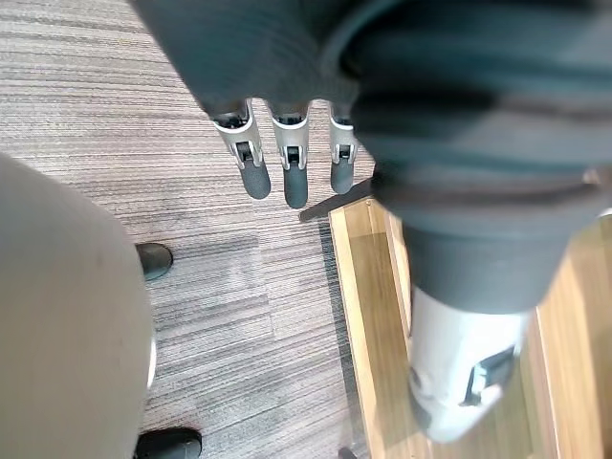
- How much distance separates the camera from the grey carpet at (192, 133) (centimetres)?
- The grey carpet at (192, 133) sits about 52.3 centimetres away.
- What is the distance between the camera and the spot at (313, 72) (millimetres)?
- Close to 68 millimetres.
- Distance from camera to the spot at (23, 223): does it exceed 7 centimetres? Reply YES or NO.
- YES
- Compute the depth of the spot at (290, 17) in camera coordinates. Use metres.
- Approximately 0.055 metres.
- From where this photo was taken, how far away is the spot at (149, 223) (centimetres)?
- Its depth is about 48.9 centimetres.
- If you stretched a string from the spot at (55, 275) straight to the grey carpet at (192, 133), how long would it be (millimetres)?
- Close to 447 millimetres.
